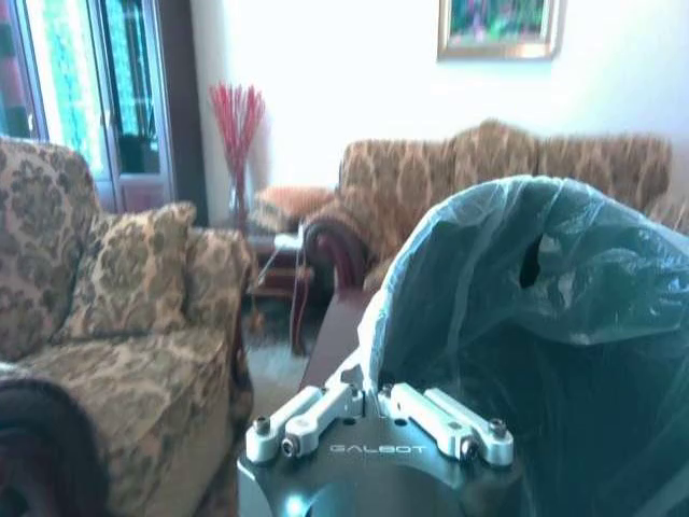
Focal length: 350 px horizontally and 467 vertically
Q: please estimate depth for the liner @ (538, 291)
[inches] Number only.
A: 10.1
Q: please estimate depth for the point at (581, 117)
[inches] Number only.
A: 96.4
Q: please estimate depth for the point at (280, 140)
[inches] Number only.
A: 107.5
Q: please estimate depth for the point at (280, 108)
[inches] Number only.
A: 105.9
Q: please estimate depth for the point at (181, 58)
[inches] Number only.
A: 98.9
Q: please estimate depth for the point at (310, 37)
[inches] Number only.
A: 101.5
